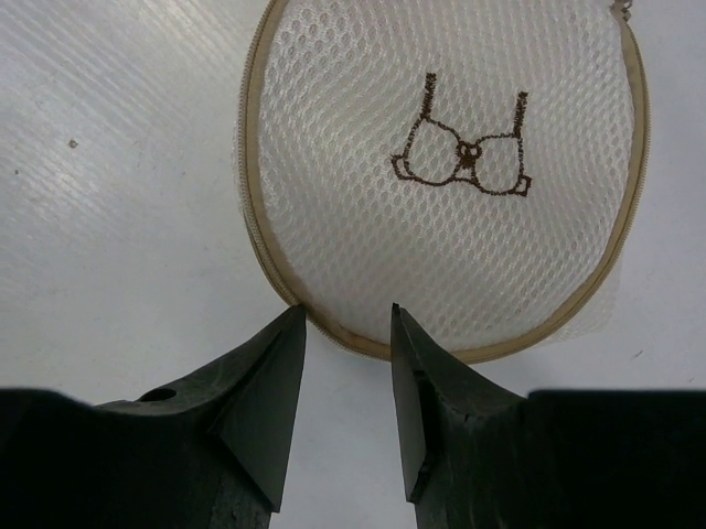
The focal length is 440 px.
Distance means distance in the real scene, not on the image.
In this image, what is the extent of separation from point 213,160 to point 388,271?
85 millimetres

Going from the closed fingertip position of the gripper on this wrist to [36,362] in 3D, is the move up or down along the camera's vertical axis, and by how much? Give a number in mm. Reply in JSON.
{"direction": "down", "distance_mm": 24}

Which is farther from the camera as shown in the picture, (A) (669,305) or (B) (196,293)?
(A) (669,305)

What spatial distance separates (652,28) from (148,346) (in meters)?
0.288

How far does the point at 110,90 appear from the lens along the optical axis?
0.161 meters

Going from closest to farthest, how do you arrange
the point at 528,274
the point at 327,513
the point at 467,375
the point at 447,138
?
the point at 467,375 → the point at 447,138 → the point at 528,274 → the point at 327,513

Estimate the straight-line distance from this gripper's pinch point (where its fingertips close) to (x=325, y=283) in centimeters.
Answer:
2.2

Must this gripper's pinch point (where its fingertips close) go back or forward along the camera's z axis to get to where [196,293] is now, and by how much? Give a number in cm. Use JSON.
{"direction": "forward", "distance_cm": 4.4}

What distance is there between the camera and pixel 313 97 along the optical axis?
148mm

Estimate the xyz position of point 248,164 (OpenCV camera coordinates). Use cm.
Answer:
(-3.9, -3.4, 14.9)

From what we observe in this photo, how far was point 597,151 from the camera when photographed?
6.77 inches

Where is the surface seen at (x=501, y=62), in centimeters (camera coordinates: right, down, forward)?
(5.0, -7.2, 15.5)

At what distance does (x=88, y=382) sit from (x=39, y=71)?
0.421ft

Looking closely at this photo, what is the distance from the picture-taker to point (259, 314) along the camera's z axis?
20.4cm

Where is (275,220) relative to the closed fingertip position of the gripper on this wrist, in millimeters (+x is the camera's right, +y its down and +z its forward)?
(-26, -33, 6)

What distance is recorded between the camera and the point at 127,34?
6.19 inches

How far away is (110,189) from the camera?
171 millimetres

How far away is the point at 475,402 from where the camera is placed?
71 mm

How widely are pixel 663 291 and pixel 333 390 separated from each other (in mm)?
218

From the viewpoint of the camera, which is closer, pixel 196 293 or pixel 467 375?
pixel 467 375

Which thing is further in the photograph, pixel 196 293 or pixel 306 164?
pixel 196 293

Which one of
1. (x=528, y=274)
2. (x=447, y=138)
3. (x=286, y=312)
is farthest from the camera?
(x=528, y=274)

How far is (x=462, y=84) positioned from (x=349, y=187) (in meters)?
0.055

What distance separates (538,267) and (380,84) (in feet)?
0.325

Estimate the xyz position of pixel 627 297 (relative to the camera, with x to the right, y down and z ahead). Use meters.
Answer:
(0.164, 0.022, 0.266)

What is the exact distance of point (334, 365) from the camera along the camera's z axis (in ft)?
0.732

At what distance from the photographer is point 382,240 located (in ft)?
0.543
